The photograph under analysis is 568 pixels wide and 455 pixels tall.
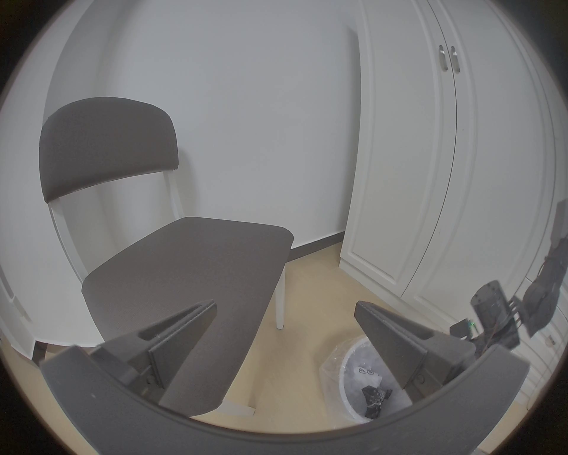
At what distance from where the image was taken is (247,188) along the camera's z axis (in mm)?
641

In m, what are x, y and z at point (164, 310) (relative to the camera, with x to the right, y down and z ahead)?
(-0.153, 0.106, 0.149)

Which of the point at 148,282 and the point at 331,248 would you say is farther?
the point at 331,248

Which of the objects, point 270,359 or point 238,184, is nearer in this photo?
point 270,359

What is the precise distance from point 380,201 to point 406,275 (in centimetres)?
33.4

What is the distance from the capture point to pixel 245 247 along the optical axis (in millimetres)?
295

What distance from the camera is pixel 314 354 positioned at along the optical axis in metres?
0.451

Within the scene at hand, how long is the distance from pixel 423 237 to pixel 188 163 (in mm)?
914

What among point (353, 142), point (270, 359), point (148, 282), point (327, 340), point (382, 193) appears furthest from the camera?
point (353, 142)

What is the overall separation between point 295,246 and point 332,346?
57.6cm

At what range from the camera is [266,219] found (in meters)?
0.755

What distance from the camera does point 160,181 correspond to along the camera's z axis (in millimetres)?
452

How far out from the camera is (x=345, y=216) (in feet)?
3.555

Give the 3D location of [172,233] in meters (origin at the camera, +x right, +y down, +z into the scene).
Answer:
(-0.280, 0.014, 0.335)

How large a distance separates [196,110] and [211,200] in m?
0.353

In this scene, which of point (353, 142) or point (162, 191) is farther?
point (353, 142)

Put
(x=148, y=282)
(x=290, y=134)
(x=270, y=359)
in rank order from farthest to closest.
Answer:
1. (x=290, y=134)
2. (x=270, y=359)
3. (x=148, y=282)

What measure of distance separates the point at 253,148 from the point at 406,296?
0.919m

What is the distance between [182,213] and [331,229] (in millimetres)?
901

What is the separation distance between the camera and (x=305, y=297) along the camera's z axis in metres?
0.701

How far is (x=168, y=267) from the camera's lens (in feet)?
0.734

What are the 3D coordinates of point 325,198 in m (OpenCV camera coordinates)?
(0.254, -0.181, 0.903)

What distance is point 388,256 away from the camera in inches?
23.28
